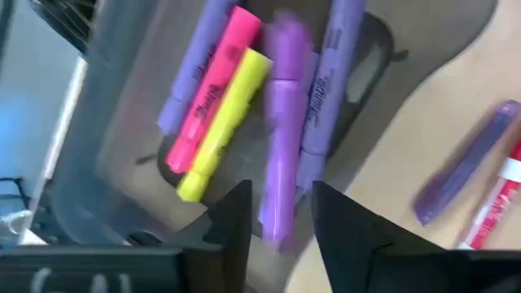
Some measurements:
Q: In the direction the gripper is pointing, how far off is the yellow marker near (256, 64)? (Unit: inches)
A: around 3 inches
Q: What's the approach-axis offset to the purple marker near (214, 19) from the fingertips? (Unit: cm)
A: around 9 centimetres
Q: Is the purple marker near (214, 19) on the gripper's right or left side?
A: left
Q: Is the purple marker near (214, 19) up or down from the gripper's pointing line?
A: up
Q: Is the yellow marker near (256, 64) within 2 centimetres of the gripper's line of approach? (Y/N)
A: N
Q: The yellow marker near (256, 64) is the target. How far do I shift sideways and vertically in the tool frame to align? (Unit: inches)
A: left 1 inch / up 2 inches
